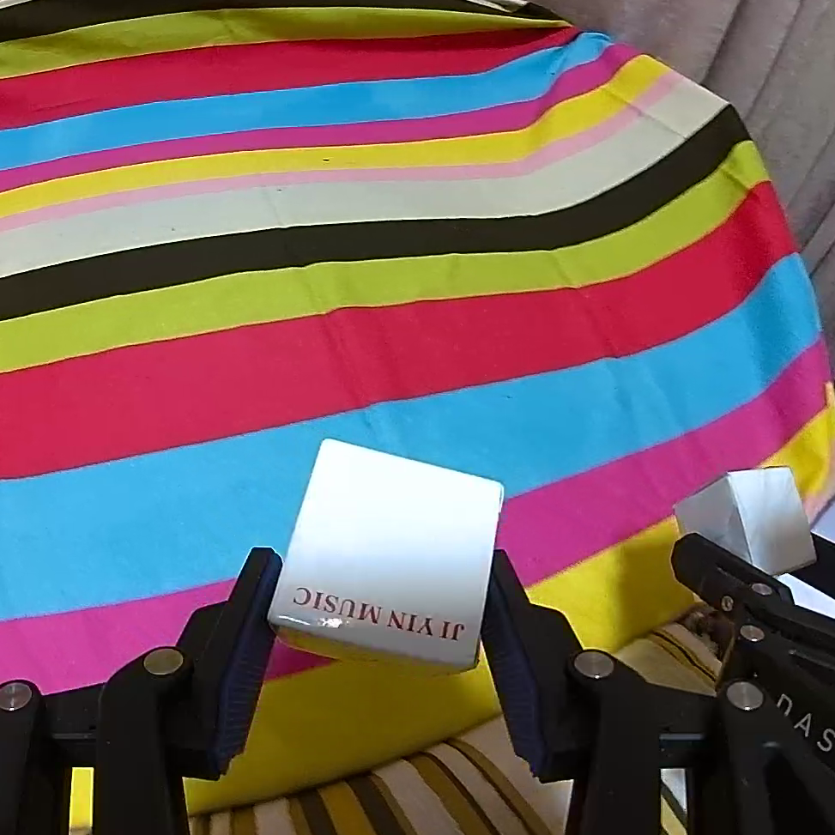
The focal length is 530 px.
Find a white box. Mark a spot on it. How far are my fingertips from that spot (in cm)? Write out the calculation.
Where the fingertips would meet: pixel (375, 556), depth ≈ 13.1 cm
White box: pixel (389, 559), depth ≈ 9.9 cm
Ahead = object depth − fingertip depth = 9.9 − 13.1 = -3.2 cm
Right of the fingertips ≈ 0.3 cm
Down from the fingertips ≈ -0.8 cm
Distance = √(ahead² + right² + down²) = √((-3.2)² + 0.3² + (-0.8)²) = 3.3 cm
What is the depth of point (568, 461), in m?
0.26
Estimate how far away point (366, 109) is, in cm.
46.2
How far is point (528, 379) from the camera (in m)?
0.29
